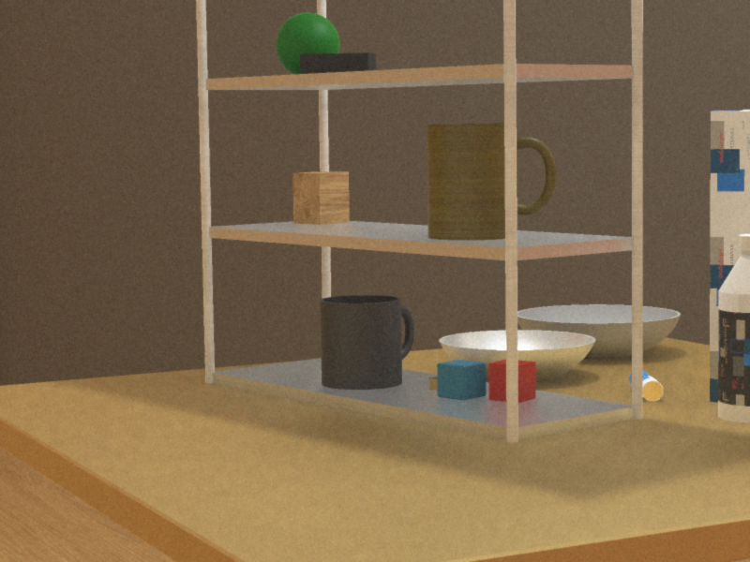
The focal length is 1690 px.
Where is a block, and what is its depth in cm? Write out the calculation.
Position in the image: (461, 379)
Edge pixels: (437, 379), (485, 379)
Size in the image = 485 - 437 = 48 px
Physical size ≈ 4.5 cm
Depth = focal length × physical size / size in the image = 1690 × 4.5 / 48 = 158.4 cm
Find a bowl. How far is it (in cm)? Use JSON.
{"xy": [527, 339], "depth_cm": 186.3}
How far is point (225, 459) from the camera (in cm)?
138.1
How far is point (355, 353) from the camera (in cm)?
165.5
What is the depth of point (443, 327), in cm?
512.8
